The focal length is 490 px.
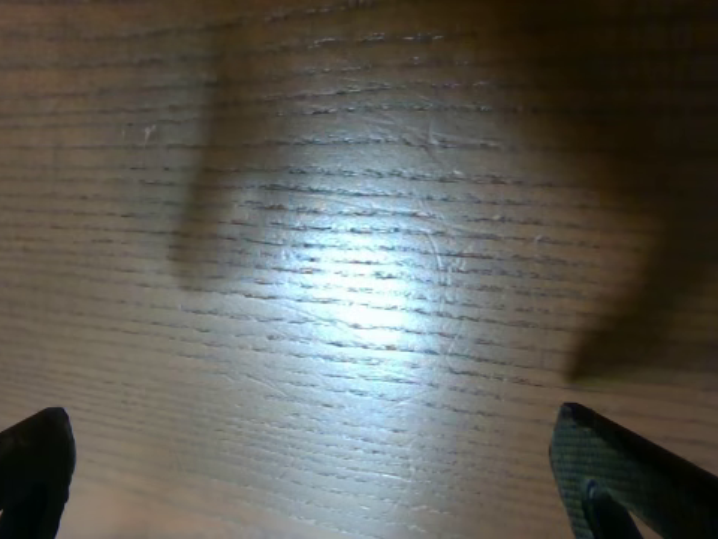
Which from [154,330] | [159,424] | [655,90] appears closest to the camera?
[655,90]

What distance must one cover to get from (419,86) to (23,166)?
88 mm

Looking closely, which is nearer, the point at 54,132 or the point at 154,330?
the point at 54,132

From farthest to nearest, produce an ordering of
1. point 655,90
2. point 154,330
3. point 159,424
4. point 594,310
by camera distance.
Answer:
point 159,424 → point 154,330 → point 594,310 → point 655,90

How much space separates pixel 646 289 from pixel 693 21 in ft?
0.145

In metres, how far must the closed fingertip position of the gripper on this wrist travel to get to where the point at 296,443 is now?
0.044

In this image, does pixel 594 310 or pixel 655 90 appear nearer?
pixel 655 90

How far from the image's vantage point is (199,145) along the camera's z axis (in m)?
0.092

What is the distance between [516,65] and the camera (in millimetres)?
77

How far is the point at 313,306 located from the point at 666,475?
0.222ft

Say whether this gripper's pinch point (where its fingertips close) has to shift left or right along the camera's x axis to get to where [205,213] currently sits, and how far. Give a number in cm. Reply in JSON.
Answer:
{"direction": "left", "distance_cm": 2.2}

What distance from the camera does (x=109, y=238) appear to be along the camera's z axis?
0.108 metres

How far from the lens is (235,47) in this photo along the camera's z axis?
3.20 inches

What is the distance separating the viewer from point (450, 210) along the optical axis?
0.091 meters

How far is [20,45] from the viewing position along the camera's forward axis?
86 mm

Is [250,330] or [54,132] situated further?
[250,330]

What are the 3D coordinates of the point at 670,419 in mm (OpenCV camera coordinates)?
(65, 32, 109)

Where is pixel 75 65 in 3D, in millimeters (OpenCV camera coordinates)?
(-54, -39, 87)

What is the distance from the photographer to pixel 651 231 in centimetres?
8.8

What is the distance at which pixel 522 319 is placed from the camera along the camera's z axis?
102 mm

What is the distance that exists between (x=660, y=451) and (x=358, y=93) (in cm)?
7.3

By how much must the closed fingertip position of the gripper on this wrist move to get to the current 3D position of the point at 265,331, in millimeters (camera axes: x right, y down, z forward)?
(-12, -20, 21)

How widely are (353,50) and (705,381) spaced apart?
9.2 centimetres

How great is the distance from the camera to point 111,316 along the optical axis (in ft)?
0.399

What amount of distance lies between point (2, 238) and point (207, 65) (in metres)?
0.076

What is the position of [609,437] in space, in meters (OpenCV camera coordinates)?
(0.040, 0.027, 0.083)

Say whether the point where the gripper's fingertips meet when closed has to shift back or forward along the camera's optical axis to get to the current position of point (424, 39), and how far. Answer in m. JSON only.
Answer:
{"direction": "back", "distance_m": 0.018}
